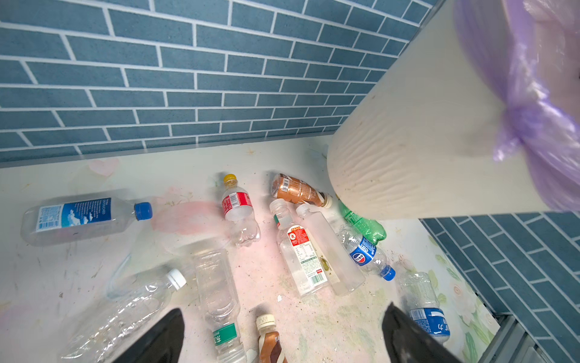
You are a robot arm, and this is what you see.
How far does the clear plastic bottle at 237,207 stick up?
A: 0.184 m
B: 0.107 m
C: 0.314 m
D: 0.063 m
D
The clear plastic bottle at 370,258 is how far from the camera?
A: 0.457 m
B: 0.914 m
A
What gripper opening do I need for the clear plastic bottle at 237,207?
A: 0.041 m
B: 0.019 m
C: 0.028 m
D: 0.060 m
D
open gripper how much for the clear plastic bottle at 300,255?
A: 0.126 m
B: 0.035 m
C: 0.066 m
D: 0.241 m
C
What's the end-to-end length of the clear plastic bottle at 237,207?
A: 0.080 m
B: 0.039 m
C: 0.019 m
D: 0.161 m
D
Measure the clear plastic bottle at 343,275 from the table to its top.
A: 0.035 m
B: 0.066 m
B
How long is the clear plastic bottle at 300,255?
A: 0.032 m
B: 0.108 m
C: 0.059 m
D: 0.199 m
D
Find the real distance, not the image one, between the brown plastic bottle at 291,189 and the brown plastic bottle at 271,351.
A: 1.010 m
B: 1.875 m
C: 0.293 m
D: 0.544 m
C
